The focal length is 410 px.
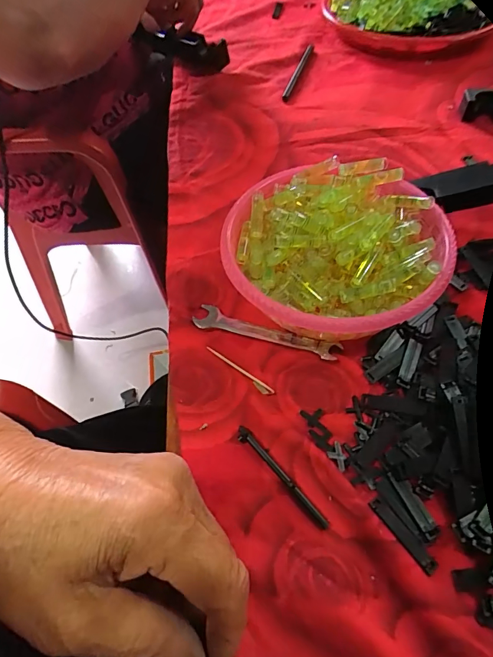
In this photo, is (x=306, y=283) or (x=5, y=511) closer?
(x=5, y=511)

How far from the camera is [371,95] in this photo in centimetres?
50.2

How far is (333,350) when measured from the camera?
307mm

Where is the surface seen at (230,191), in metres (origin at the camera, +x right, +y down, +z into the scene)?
(-0.016, -0.140, 0.413)

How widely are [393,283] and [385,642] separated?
21.5cm

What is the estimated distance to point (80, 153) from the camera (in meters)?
0.510

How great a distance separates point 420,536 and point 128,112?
24.35 inches

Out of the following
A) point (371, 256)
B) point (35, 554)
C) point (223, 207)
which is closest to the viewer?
point (35, 554)

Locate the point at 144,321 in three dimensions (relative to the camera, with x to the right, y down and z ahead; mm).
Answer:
(-237, -16, 945)

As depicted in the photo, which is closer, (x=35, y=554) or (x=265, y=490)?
(x=35, y=554)

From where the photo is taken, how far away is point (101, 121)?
562 mm

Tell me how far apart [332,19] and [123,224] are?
0.434 m

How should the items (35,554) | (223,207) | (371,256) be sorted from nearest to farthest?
(35,554), (371,256), (223,207)

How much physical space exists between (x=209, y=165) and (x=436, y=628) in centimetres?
42.8

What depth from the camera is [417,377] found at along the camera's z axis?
28.7 centimetres

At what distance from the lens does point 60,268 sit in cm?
101.8

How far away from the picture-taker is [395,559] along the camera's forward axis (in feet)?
0.742

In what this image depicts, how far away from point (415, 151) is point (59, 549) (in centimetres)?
47.9

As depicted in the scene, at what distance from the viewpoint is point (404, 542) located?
0.235m

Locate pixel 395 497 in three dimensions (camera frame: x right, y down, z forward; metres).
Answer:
(0.092, 0.104, 0.250)

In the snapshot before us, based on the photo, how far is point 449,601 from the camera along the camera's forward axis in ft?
0.715

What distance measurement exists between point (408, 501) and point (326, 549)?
0.059 metres

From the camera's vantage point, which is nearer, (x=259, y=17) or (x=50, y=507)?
(x=50, y=507)
